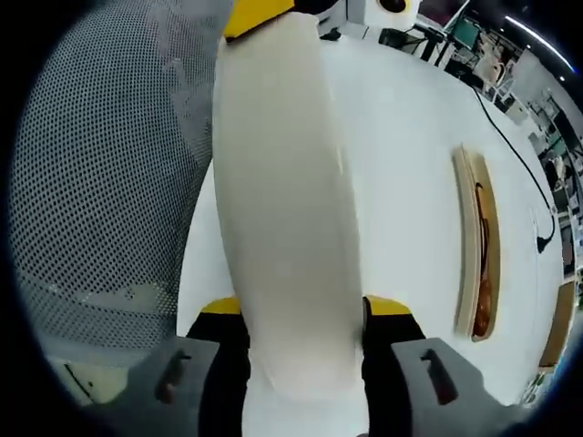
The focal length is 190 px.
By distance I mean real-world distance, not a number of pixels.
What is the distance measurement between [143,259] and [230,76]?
0.496 feet

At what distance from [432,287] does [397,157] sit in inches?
5.22

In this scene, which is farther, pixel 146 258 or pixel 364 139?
pixel 364 139

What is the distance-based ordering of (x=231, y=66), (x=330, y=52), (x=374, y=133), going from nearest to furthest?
(x=231, y=66), (x=374, y=133), (x=330, y=52)

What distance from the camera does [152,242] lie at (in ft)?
0.428

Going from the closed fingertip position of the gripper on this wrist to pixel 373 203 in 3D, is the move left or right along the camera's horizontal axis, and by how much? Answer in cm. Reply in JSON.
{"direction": "right", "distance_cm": 5.1}

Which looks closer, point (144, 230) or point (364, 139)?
point (144, 230)

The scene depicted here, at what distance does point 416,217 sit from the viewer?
155mm

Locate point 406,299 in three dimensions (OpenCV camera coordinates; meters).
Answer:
(0.086, 0.070, 0.129)

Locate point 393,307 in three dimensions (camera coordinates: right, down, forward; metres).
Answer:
(0.047, 0.048, 0.083)

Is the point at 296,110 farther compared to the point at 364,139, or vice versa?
the point at 364,139

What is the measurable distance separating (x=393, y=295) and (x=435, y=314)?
0.176 ft

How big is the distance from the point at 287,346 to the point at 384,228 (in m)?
0.118

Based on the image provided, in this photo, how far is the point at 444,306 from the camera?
0.126 metres

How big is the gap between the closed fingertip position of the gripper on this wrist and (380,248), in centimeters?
6.1

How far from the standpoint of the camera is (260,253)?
73 mm

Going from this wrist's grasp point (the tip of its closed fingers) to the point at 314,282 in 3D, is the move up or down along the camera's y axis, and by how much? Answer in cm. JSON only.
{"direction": "up", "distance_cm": 2.7}

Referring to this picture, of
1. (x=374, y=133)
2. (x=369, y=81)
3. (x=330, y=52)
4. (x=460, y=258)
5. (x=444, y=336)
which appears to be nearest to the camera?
(x=444, y=336)

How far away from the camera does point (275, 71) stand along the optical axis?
0.072 meters

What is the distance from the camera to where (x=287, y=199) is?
74 millimetres

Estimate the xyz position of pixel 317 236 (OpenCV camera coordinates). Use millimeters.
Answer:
(7, 9, 75)

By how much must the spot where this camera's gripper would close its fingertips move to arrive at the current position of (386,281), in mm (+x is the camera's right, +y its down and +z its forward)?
(56, -2, 6)

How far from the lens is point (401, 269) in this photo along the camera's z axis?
0.452 feet

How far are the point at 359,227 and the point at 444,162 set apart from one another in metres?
0.156

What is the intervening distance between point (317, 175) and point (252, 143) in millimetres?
29

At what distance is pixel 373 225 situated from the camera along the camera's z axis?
150 mm

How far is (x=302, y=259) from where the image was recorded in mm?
74
